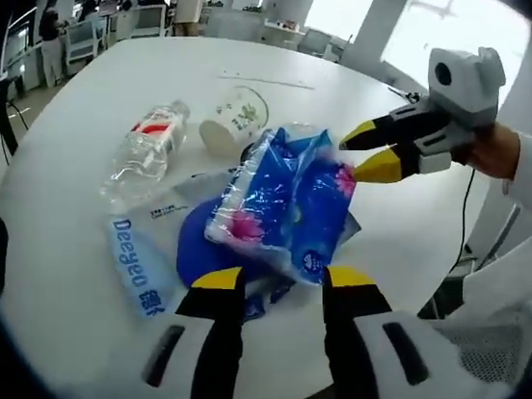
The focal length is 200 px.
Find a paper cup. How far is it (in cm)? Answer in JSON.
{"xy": [242, 114], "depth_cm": 23.3}
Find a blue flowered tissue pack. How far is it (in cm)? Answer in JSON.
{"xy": [280, 214], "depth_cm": 16.2}
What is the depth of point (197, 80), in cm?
38.7
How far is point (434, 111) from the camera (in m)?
0.165
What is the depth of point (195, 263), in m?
0.136
